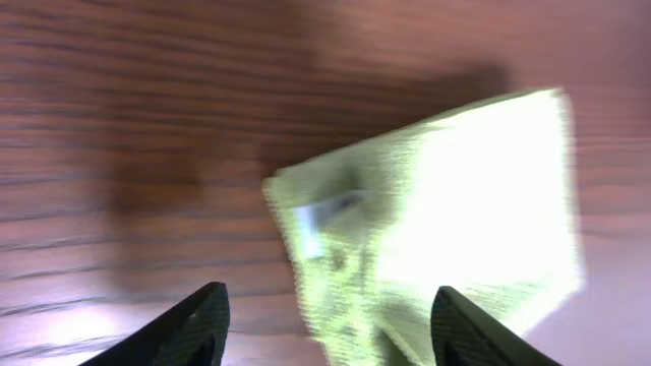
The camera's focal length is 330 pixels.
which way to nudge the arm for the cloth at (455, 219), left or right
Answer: Right.
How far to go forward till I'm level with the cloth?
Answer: 6.3 cm.
